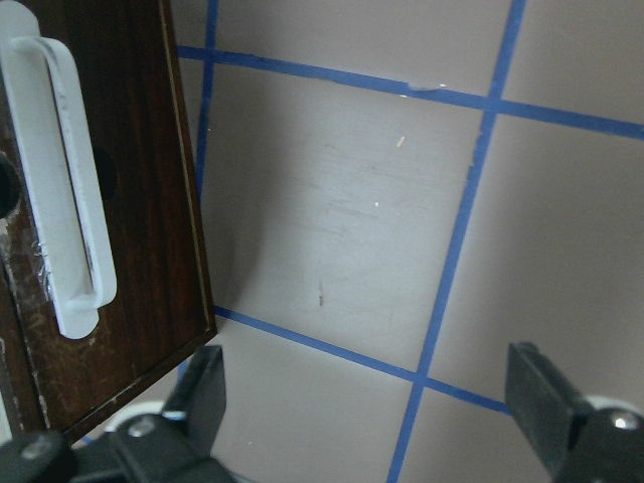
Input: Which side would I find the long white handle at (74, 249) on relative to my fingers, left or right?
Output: Relative to my fingers, the long white handle at (74, 249) is on my left.
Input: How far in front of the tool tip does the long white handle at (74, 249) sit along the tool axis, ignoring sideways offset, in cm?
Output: The fingertips would draw level with the long white handle at (74, 249) after a forward move of 13.2 centimeters.
